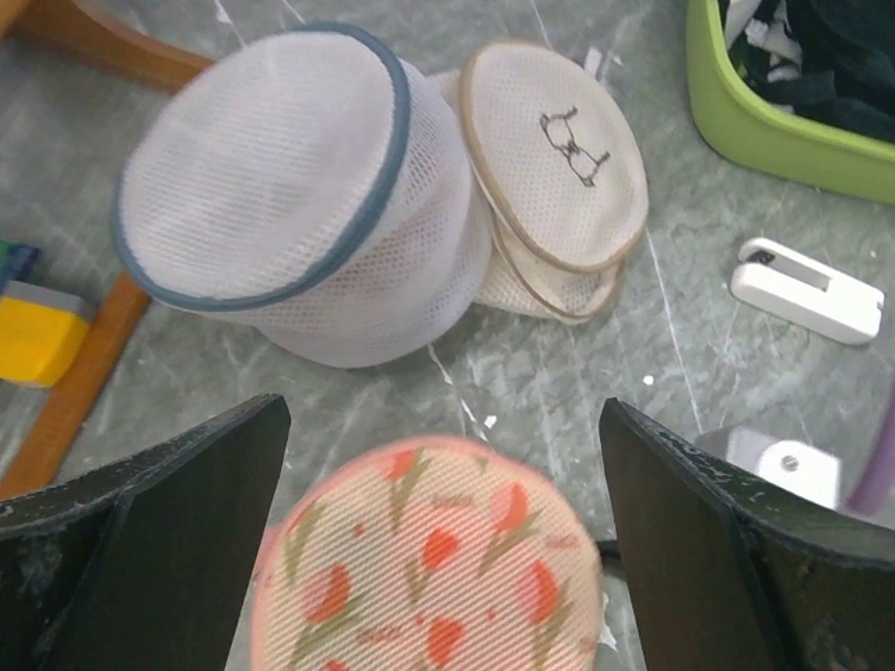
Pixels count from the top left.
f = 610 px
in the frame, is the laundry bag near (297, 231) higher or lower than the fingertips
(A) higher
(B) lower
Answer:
A
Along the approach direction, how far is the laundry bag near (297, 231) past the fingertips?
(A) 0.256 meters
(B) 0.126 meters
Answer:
B
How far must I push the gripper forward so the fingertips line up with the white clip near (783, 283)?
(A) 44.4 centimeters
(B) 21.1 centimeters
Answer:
B
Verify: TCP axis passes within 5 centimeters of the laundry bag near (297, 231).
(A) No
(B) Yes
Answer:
A
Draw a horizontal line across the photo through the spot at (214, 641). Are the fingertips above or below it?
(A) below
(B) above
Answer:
B
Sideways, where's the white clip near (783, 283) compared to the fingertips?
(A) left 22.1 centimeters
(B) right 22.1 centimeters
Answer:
B
